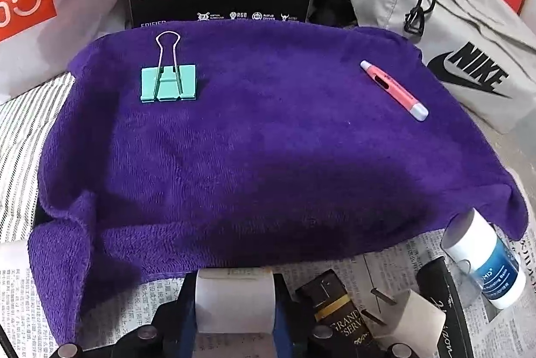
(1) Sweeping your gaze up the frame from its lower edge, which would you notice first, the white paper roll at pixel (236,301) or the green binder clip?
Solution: The white paper roll
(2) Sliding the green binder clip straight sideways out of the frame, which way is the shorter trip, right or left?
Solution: Left
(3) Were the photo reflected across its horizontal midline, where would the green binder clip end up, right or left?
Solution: Left
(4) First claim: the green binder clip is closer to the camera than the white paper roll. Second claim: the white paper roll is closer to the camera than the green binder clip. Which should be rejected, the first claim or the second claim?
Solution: The first claim
